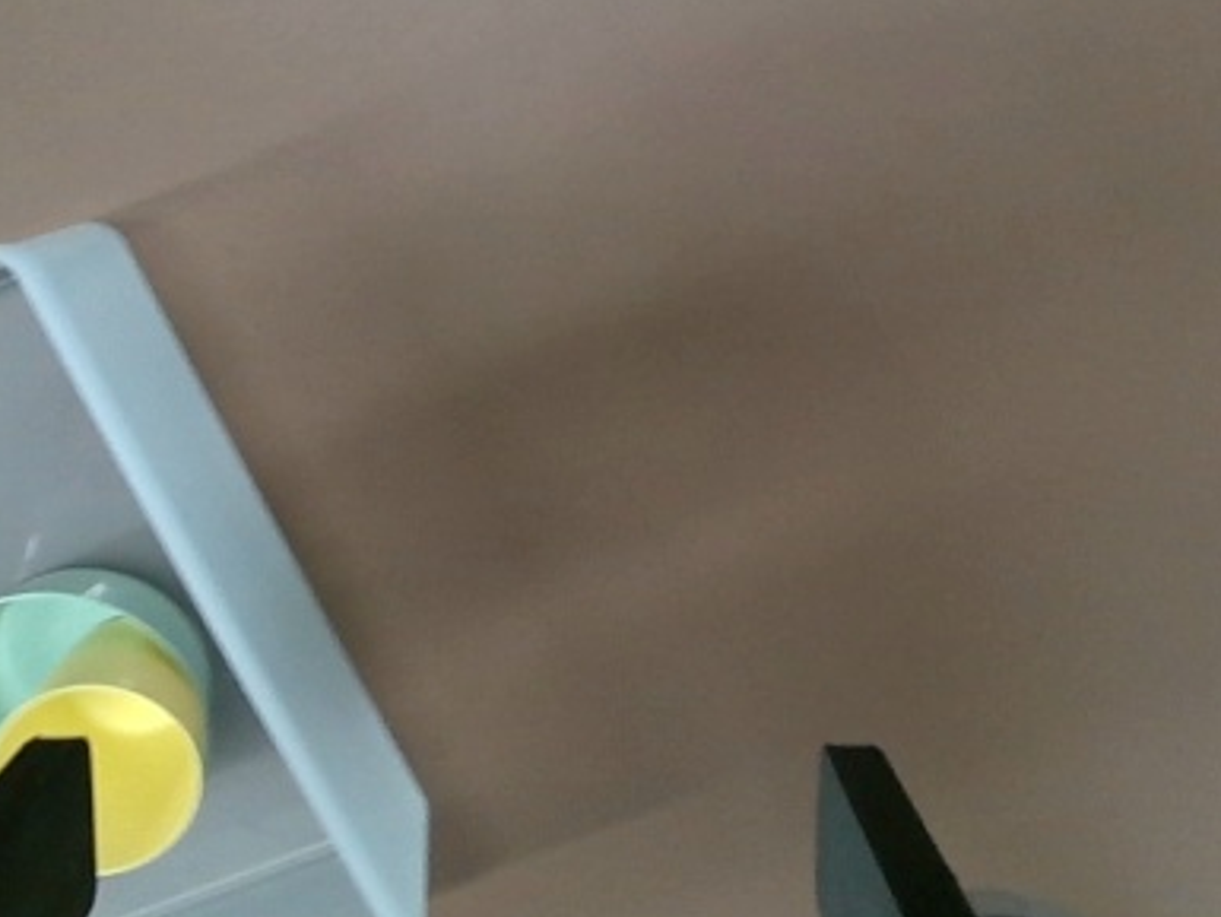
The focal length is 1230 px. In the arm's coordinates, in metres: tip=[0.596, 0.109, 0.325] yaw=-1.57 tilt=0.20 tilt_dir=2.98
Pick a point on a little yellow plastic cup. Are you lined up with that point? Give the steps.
Little yellow plastic cup: at (90, 658)
Going straight down, the gripper lands at: (538, 220)
Offset right in the picture ≈ -0.175 m
Offset up in the picture ≈ -0.156 m
Picture right, in the arm's axes = (cos(yaw), sin(yaw)) = (cos(-1.57), sin(-1.57)) = (0.001, -1.000)
Picture up, in the arm's axes = (-sin(yaw), cos(yaw)) = (1.000, 0.001)
Move = offset right × picture right + offset up × picture up = -0.175 × (0.001, -1.000) + (-0.156) × (1.000, 0.001) = (-0.156, 0.175) m
Goal = tip + move = (0.596, 0.109) + (-0.156, 0.175) = (0.440, 0.284) m
Distance to move = √((-0.156)² + 0.175²) = 0.234 m
Lined up (within 0.02 m)? 0.234 ≥ 0.02, so no
